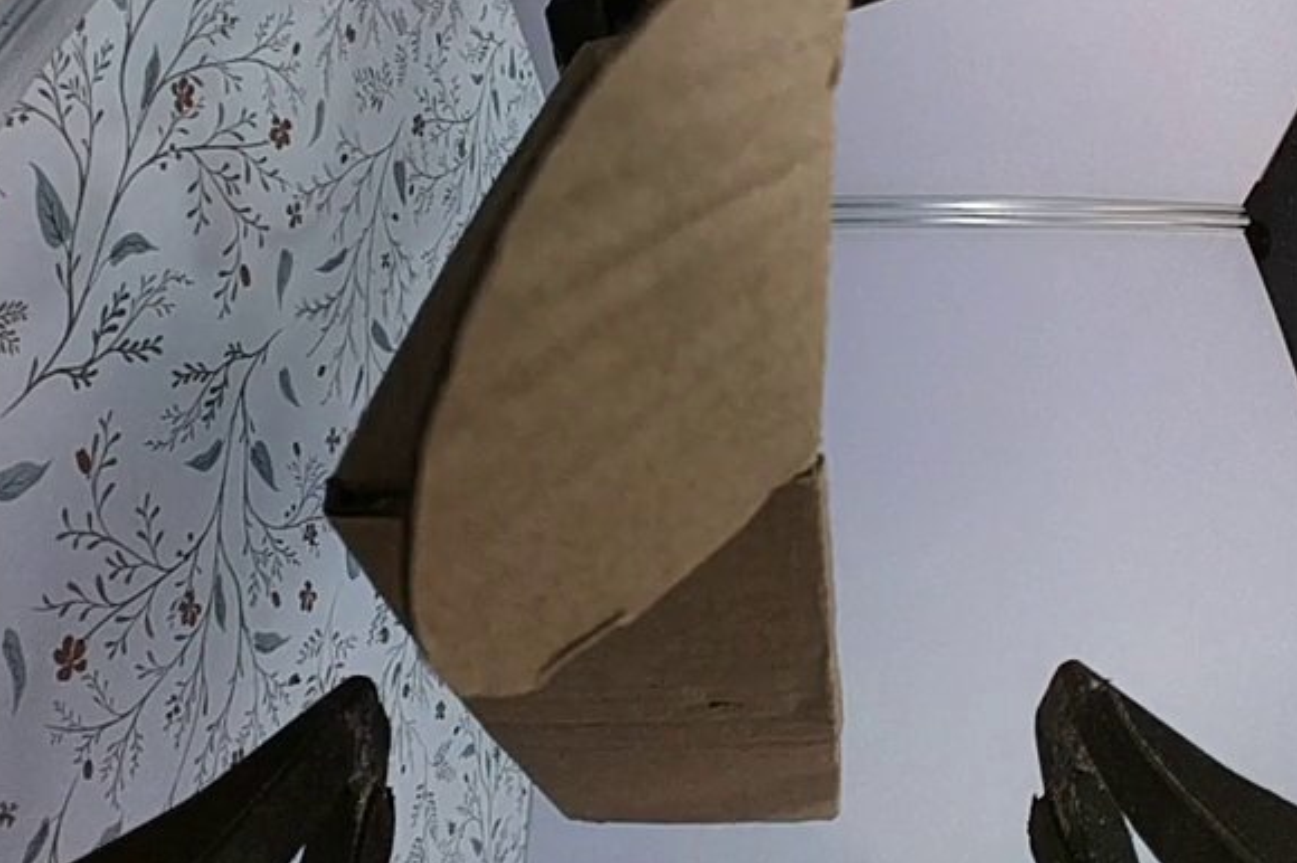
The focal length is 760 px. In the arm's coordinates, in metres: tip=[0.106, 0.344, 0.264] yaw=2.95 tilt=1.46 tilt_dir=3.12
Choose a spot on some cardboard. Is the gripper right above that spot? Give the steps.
Cardboard: pixel (578, 486)
Going straight down, the gripper lands at: (712, 723)
Gap right in the image: about -0.032 m
Gap up in the image: about 0.052 m
Image right, in the arm's axes = (cos(yaw), sin(yaw)) = (cos(2.95), sin(2.95)) = (-0.982, 0.190)
Image up, in the arm's axes = (-sin(yaw), cos(yaw)) = (-0.190, -0.982)
Move = gap right * image right + gap up * image up = -0.032 * (-0.982, 0.190) + 0.052 * (-0.190, -0.982) = (0.022, -0.057) m
New position = tip + move = (0.106, 0.344) + (0.022, -0.057) = (0.128, 0.287) m
Distance to move = sqrt(0.022^2 + (-0.057)^2) = 0.061 m
Lined up (within 0.02 m)? 0.061 >= 0.02, so no
